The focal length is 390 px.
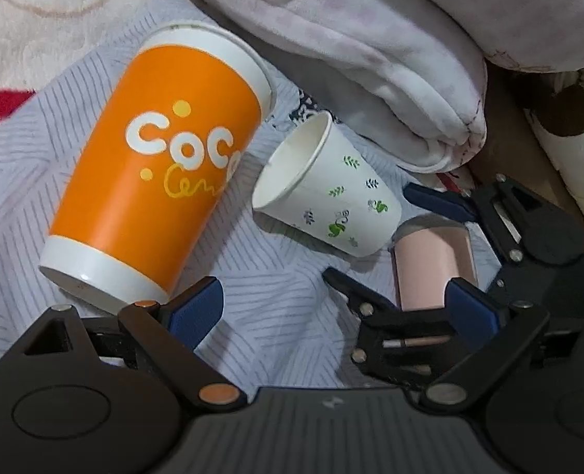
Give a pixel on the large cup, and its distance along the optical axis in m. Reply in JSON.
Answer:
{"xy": [160, 178], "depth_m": 0.144}

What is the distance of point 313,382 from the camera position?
222mm

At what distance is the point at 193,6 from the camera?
26.8 centimetres

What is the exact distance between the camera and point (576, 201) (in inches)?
18.47

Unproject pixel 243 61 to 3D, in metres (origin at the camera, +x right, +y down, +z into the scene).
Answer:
(-0.025, -0.085, 0.176)

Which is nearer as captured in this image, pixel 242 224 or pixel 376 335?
pixel 376 335

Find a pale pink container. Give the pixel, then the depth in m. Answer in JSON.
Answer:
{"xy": [432, 269], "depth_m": 0.259}

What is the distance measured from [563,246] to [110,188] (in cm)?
22.6

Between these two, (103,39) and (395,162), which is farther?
(395,162)

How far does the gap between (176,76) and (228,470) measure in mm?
156

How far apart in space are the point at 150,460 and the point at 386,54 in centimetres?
30.0

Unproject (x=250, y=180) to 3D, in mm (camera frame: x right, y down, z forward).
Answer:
(-27, -37, 251)

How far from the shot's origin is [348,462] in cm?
4.9

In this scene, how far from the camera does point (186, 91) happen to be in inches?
6.14

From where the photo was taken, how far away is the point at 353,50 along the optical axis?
0.268m

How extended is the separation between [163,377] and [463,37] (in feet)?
1.099

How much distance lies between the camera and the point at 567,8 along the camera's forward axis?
0.647 ft

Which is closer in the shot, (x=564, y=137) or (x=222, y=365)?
(x=222, y=365)

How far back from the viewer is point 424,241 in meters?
0.266
